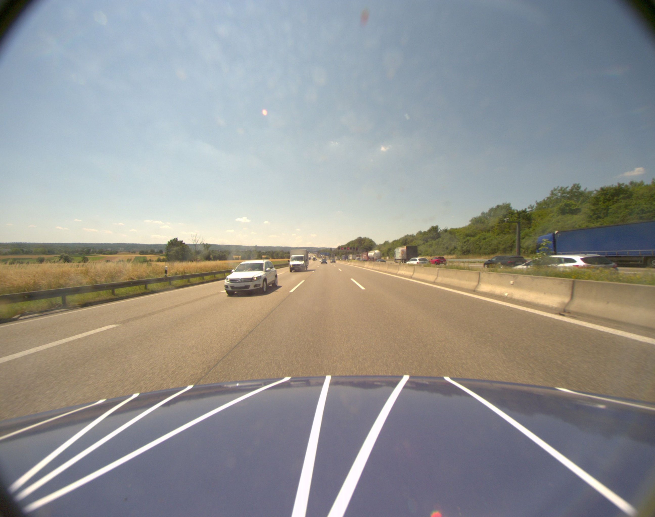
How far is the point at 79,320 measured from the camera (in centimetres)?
737

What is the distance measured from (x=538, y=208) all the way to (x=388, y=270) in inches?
2234

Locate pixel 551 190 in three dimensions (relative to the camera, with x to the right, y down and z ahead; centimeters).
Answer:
(5486, -1736, 5659)

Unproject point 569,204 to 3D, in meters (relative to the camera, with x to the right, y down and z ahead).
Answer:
(44.60, -10.54, 42.55)

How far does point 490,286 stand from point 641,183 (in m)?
57.7

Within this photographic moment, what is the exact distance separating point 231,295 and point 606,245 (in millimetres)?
32895

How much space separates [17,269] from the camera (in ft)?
36.8

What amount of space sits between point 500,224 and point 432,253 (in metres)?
23.3

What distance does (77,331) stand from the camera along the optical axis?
6.12 meters

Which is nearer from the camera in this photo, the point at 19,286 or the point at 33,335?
the point at 33,335

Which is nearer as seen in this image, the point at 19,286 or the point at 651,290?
the point at 651,290

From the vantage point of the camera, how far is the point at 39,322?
7250 millimetres

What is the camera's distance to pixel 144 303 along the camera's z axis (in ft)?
33.6

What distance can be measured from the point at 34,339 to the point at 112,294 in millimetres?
6197

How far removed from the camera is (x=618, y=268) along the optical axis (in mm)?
9388

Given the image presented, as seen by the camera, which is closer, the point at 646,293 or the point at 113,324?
the point at 646,293

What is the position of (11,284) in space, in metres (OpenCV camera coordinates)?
(-13.81, 1.02, 10.01)

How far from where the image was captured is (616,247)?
21.0 m

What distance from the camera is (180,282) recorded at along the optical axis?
55.2ft

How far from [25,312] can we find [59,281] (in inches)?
177

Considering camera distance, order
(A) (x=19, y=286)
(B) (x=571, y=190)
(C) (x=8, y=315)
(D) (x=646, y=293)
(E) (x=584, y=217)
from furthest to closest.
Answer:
1. (B) (x=571, y=190)
2. (E) (x=584, y=217)
3. (A) (x=19, y=286)
4. (C) (x=8, y=315)
5. (D) (x=646, y=293)

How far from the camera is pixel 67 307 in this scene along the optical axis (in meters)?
8.97

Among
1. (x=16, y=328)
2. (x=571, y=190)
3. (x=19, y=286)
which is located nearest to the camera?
(x=16, y=328)
